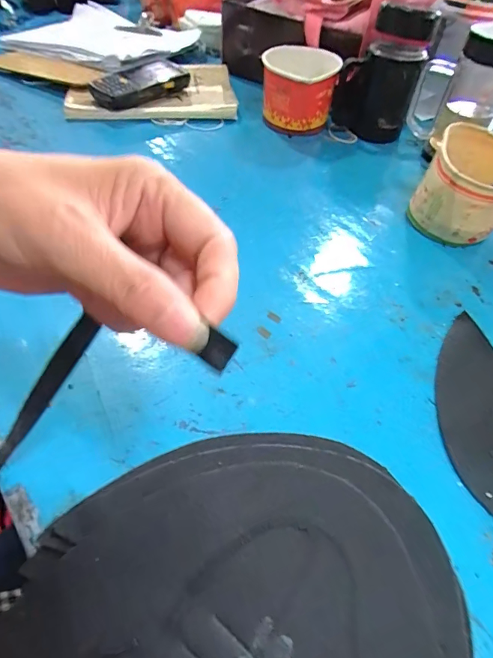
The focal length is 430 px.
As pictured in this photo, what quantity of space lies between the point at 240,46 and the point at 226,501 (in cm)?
92.6

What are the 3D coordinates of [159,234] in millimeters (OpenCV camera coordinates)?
(-34, -37, 169)

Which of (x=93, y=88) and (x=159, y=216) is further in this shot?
(x=93, y=88)

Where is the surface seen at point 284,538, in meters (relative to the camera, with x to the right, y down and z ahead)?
(0.018, 0.102, 0.209)

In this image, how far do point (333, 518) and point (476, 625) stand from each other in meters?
0.12

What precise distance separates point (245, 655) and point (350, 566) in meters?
0.06

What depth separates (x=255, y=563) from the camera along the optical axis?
198 millimetres

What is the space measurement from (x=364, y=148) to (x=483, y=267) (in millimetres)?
274

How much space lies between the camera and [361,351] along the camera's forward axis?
376 mm

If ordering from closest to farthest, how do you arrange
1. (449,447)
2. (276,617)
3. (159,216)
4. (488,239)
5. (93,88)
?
(159,216)
(276,617)
(449,447)
(488,239)
(93,88)

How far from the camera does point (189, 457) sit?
23.7 centimetres

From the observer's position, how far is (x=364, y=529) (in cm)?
21.5

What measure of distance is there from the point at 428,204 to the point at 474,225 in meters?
0.05

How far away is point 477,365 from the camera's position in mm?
377

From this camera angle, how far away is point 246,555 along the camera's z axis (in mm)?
200

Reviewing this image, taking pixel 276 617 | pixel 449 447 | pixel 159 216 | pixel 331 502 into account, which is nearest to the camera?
pixel 159 216

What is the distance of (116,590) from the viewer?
186 mm

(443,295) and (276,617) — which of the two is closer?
(276,617)

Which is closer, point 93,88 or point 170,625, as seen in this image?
point 170,625

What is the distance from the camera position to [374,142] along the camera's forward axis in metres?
0.65

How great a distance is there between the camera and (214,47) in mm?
871

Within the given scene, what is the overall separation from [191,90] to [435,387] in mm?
600

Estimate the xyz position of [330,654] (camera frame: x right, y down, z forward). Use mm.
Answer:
(35, 136, 179)
